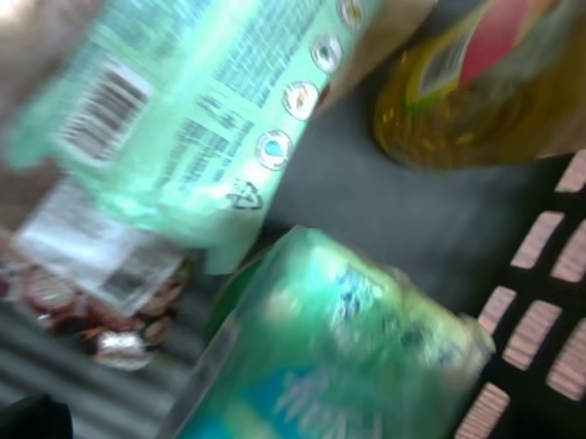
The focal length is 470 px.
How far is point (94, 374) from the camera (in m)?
0.201
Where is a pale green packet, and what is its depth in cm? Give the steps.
Position in the image: (167, 119)
Edges: (94, 26), (297, 137)
Size in pixels = √((297 − 94)² + (137 − 26)²) = 231 px
Physical size ≈ 7.2 cm
Distance from the camera = focal length × physical size ÷ size in pixels = 470 × 7.2 ÷ 231 = 14.6 cm
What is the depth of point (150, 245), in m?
0.163
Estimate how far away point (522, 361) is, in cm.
16.6
